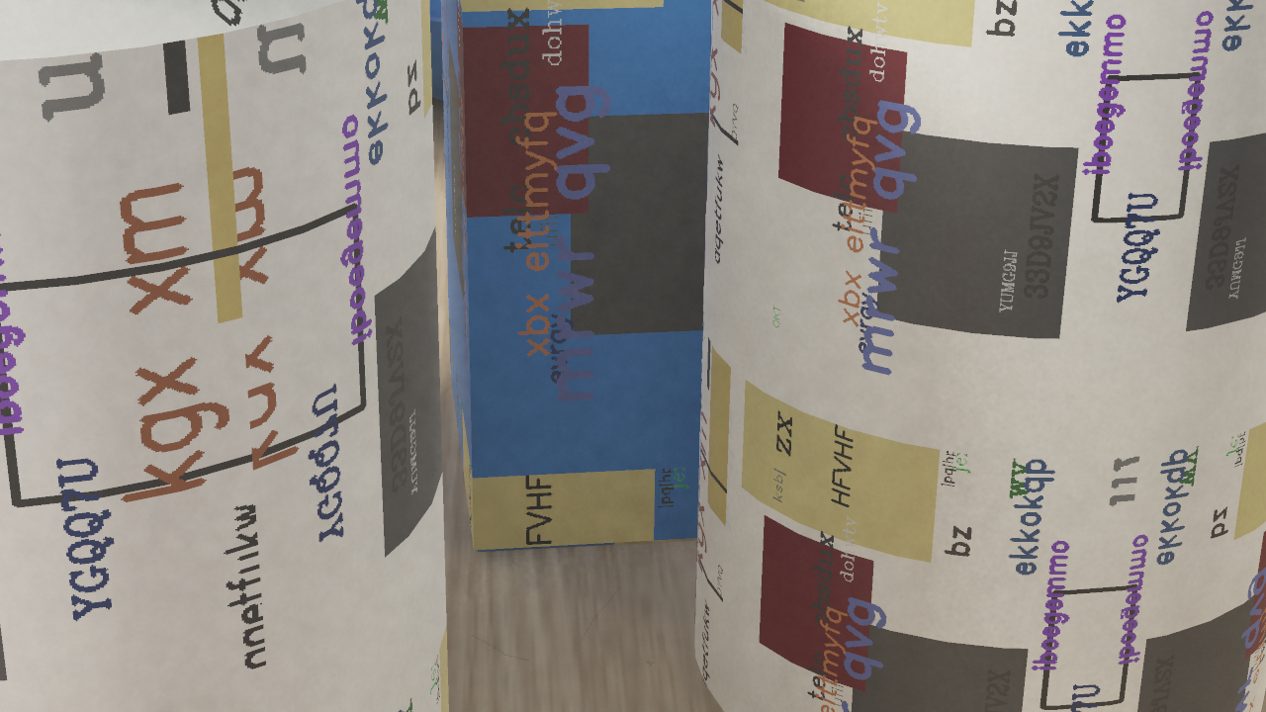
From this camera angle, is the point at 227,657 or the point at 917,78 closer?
the point at 227,657

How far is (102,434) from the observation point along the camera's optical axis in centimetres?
18.7

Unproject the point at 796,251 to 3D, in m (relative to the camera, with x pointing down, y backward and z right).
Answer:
(-0.012, -0.246, 0.018)

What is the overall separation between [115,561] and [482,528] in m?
0.14

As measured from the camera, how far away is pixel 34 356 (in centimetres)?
18.2

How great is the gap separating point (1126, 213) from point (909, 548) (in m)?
0.05

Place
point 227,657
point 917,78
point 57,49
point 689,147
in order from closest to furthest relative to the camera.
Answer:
point 57,49, point 227,657, point 917,78, point 689,147

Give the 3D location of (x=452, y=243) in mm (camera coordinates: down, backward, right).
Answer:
(-18, -355, -29)

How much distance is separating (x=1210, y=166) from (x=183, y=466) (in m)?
0.11

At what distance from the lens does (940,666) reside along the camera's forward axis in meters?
0.26

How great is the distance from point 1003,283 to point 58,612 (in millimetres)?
104

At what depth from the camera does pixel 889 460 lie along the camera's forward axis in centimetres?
24.7

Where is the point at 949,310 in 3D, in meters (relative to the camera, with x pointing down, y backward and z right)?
(-0.005, -0.237, 0.034)

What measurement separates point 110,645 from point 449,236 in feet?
0.58

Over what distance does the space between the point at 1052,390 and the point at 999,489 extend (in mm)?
13

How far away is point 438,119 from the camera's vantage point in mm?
517

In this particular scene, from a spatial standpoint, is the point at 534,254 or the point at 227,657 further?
the point at 534,254

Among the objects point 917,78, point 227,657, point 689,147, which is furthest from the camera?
point 689,147

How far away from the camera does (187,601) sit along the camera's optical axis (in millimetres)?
197

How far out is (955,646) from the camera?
0.25 metres

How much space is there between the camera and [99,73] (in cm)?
17.5

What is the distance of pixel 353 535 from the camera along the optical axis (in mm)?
209
